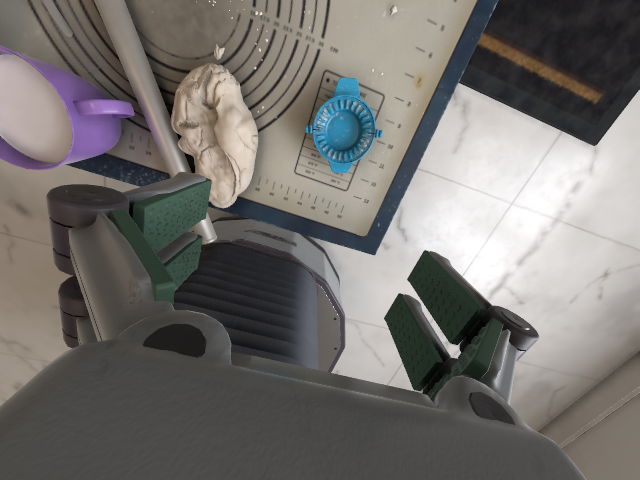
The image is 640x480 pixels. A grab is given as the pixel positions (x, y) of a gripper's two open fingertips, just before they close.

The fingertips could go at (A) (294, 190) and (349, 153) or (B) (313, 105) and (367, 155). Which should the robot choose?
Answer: B

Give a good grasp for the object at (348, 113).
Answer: [[316, 157], [371, 103]]

